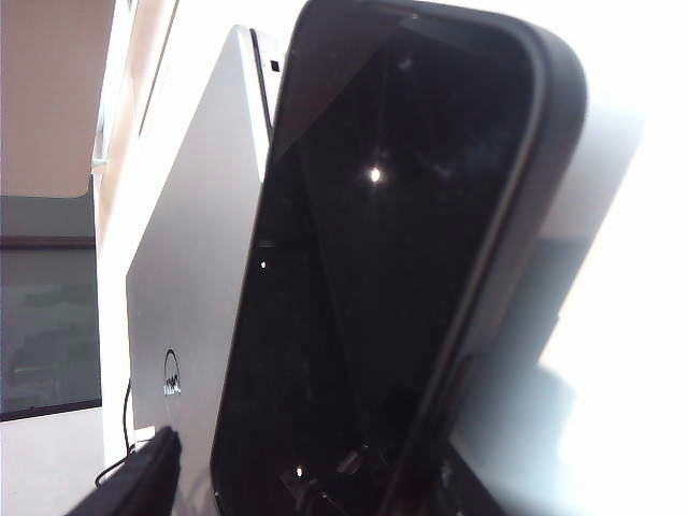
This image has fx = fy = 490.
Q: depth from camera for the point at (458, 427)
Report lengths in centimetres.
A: 11.0
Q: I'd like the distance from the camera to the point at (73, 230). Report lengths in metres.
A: 2.491
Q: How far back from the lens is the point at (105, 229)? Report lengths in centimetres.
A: 77.1
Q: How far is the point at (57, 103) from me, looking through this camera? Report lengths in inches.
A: 23.9
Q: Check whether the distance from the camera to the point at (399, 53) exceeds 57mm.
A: yes
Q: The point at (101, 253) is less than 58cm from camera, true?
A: no
